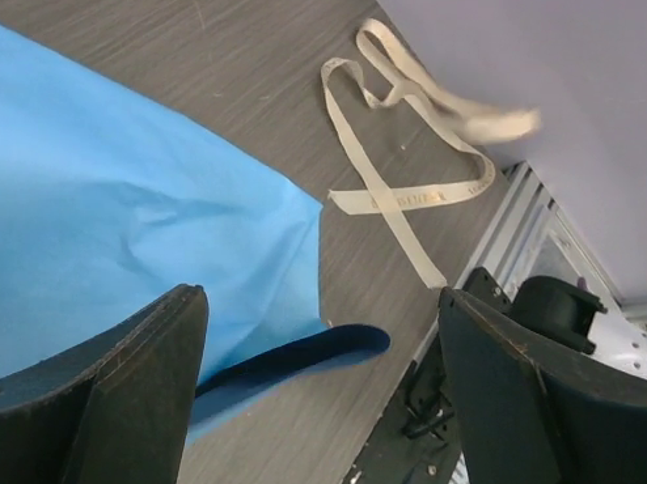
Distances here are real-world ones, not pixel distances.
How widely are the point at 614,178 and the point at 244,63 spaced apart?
0.513 m

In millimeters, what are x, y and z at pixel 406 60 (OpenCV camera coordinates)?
(101, -221, 620)

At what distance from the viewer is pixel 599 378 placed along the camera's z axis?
0.079 m

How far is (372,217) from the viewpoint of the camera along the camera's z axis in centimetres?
53.7

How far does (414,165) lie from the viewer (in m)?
0.592

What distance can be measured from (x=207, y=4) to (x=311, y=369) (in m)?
0.350

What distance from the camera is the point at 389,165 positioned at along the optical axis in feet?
1.868

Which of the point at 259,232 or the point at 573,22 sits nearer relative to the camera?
the point at 259,232

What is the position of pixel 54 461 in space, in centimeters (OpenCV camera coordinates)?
(-3.5, 2.9, 6.8)

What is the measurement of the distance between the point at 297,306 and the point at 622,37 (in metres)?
0.469

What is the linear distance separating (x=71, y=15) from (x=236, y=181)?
18.5 centimetres

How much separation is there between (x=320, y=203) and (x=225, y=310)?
0.142 metres

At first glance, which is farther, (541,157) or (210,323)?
(541,157)

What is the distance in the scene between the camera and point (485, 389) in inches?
4.21

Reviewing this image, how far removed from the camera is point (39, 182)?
1.061ft

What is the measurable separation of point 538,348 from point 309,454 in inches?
14.90

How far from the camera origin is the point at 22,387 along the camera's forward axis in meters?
0.074

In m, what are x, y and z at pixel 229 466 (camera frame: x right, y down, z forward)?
(-0.071, 0.171, 0.394)

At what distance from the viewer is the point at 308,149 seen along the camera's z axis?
20.04 inches

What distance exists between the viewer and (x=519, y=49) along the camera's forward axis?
629 millimetres

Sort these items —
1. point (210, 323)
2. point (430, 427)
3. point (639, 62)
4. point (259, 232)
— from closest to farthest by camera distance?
point (210, 323), point (259, 232), point (430, 427), point (639, 62)

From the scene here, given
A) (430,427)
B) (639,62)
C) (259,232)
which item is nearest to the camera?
(259,232)

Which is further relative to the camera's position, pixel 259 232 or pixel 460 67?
pixel 460 67
